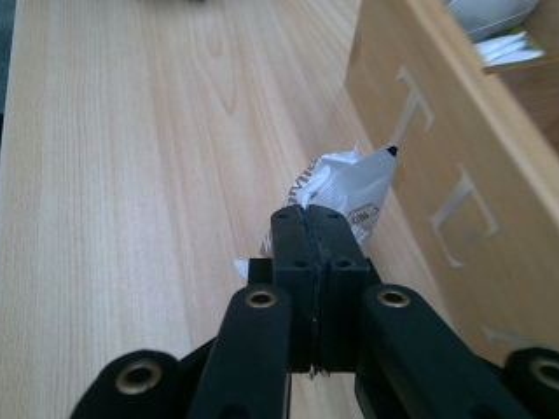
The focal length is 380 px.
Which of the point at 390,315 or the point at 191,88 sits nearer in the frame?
the point at 390,315

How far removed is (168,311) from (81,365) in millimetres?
39

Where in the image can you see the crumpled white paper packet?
(345, 194)

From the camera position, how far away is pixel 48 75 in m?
0.227

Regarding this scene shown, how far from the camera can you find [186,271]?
6.64 inches

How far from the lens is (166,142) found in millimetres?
203

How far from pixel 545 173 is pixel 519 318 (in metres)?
0.047

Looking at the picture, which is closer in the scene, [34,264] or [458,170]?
[458,170]

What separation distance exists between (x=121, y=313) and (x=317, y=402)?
88 millimetres

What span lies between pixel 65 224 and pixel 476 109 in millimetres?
179

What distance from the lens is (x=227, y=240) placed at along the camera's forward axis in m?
0.176

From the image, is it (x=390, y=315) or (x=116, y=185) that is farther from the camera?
(x=116, y=185)

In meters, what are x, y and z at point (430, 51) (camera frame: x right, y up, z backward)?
(0.055, 0.058, -0.138)

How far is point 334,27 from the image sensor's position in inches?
9.93

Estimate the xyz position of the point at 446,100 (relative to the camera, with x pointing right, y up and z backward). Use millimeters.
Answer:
(59, 39, -135)

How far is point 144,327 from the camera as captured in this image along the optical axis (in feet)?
0.513

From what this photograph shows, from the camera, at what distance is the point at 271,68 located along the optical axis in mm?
232

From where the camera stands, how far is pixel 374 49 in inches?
7.07
